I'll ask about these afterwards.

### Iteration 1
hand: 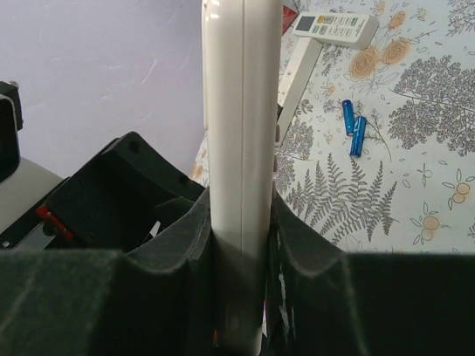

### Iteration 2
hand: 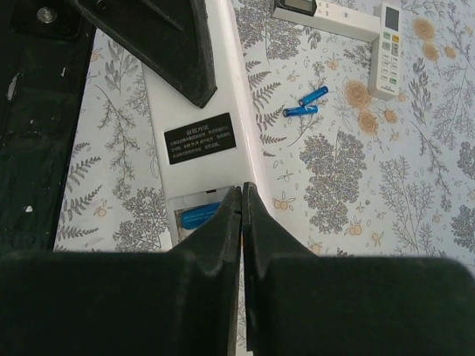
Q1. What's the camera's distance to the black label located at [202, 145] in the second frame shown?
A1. 16.2 cm.

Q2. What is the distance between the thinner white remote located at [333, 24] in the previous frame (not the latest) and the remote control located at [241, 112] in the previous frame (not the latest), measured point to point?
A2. approx 39.9 cm

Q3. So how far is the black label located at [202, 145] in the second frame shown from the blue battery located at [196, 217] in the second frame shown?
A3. 3.4 cm or so.

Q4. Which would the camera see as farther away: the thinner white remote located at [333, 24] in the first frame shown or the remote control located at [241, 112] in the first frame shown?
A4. The more distant is the thinner white remote.

